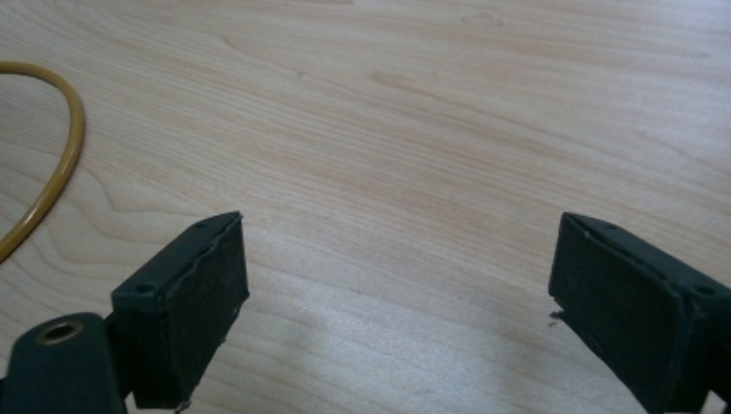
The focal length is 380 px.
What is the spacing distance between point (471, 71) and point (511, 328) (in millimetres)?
119

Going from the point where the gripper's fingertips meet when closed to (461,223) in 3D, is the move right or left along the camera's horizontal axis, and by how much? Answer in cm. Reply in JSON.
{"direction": "right", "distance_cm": 2.7}

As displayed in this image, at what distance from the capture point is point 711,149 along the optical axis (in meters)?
0.144

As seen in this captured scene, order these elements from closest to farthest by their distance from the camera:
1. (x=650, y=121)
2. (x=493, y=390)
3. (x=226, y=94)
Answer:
(x=493, y=390) → (x=650, y=121) → (x=226, y=94)

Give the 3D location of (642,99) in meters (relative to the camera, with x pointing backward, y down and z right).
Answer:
(-0.160, -0.047, 0.120)

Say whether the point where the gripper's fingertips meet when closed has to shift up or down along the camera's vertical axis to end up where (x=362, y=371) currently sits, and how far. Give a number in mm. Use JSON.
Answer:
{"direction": "down", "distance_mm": 42}

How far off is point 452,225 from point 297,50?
0.410ft

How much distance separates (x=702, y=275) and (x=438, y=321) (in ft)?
0.229

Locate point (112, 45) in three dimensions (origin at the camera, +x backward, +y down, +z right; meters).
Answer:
(-0.211, -0.092, -0.143)

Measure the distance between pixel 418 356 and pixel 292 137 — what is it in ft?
0.339

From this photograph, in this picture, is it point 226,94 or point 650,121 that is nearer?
point 650,121

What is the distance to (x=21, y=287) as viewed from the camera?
0.454ft

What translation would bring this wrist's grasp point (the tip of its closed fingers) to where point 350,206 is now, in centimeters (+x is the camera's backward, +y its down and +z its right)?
(-3.2, -0.9, -1.4)

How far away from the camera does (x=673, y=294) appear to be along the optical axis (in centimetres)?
6.2

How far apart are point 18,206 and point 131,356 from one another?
0.478 feet

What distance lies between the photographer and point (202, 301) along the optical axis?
7.4 cm

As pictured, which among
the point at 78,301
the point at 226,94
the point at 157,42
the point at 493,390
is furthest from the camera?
the point at 157,42

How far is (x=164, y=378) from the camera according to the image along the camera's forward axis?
65 mm

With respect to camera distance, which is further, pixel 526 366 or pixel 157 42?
pixel 157 42

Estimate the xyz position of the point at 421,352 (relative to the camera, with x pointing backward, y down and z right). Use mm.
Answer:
(-115, 45, 18)

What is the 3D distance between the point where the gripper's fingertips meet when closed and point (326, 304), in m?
0.035

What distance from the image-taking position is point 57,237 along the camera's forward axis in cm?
14.8

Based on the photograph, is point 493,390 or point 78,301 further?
point 78,301

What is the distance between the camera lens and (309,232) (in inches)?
5.51

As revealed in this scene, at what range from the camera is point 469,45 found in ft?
0.611

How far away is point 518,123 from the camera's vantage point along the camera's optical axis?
0.159 metres

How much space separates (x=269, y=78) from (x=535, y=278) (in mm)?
149
